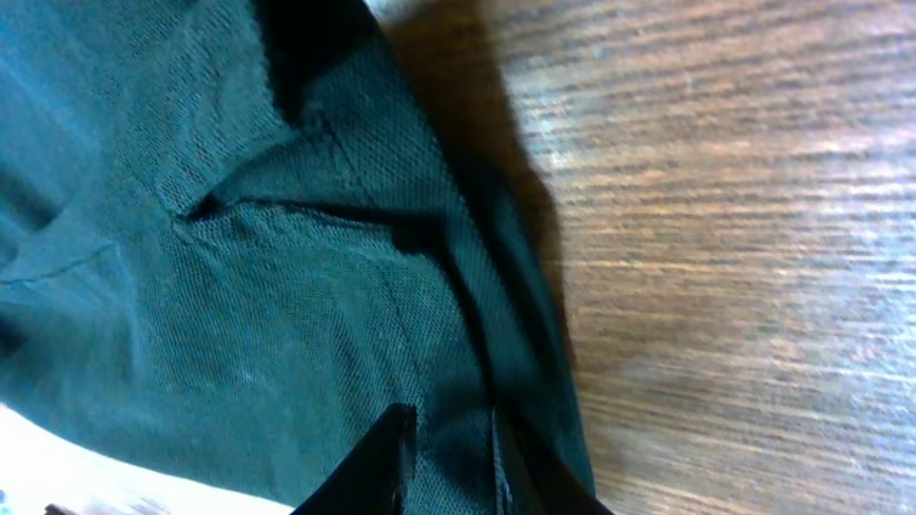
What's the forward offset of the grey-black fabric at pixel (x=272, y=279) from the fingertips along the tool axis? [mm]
about 25 millimetres

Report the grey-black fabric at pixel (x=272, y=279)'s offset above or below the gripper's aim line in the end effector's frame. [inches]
0.8 inches up

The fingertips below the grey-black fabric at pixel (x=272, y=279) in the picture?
yes

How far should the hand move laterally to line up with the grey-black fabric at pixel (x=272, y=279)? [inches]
1.7 inches left

